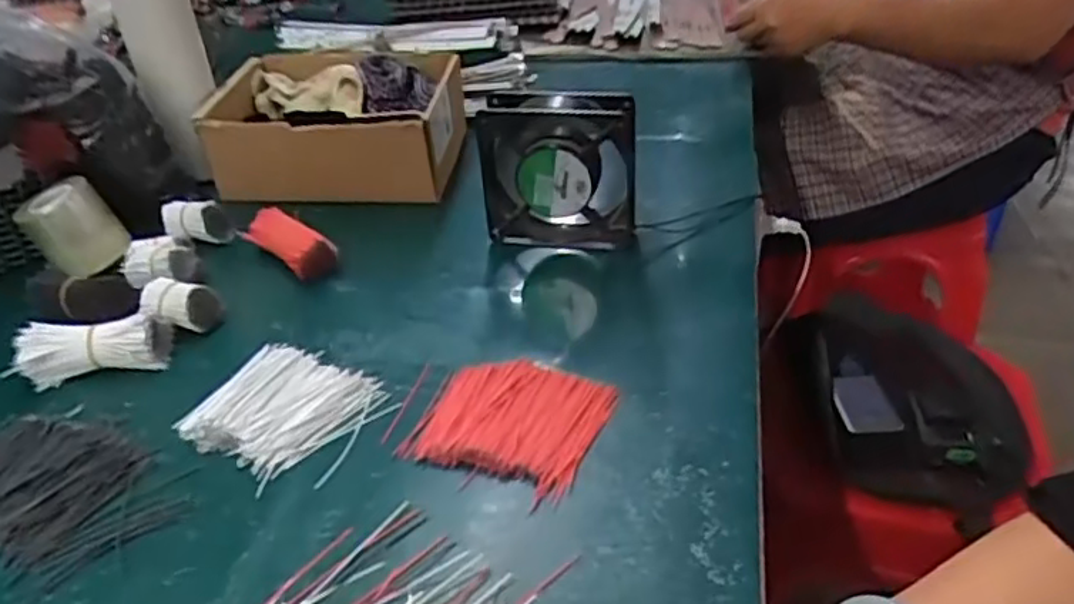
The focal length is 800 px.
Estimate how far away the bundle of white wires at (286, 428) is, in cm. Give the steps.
Edges: (375, 376), (256, 496)
True size ~ 10.7 cm
Apparent size = sqrt((375 - 256)**2 + (496 - 376)**2) = 169 px
Depth = focal length * true size / apparent size = 800 * 10.7 / 169 = 50.7 cm
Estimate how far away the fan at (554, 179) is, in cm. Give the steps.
Edges: (481, 170), (635, 170)
True size ~ 12.2 cm
Apparent size = 635 - 481 = 154 px
Depth = focal length * true size / apparent size = 800 * 12.2 / 154 = 63.4 cm
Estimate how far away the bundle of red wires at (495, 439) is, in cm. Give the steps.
Edges: (436, 396), (585, 456)
True size ~ 9.8 cm
Apparent size = sqrt((585 - 436)**2 + (456 - 396)**2) = 161 px
Depth = focal length * true size / apparent size = 800 * 9.8 / 161 = 48.7 cm
